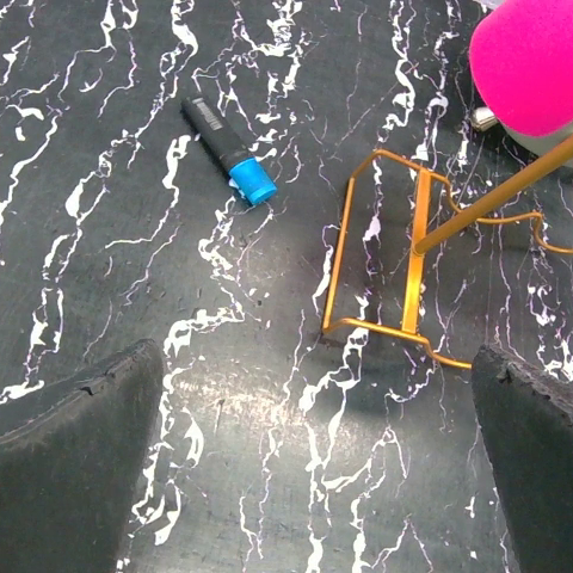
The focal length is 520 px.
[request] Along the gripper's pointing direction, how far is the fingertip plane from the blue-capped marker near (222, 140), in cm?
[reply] 28.0
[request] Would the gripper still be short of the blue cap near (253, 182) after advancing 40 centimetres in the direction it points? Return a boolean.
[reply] false
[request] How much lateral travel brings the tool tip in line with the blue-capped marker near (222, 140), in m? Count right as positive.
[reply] -0.080
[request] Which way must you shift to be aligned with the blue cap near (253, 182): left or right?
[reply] left
